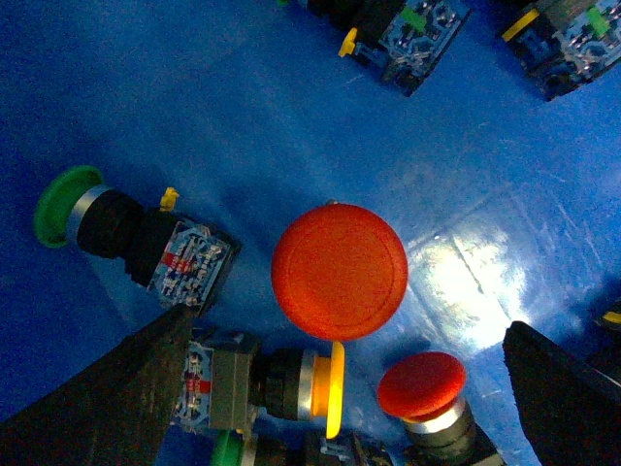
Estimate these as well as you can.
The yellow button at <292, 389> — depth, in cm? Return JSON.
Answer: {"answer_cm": 15.4}
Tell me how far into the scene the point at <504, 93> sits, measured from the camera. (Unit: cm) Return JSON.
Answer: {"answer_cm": 18.0}
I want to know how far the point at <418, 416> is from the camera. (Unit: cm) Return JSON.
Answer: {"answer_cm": 15.5}
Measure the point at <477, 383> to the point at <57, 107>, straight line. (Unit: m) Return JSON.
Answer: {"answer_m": 0.240}
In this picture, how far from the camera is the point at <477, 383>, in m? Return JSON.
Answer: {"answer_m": 0.183}
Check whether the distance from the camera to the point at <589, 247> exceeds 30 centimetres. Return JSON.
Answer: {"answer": false}
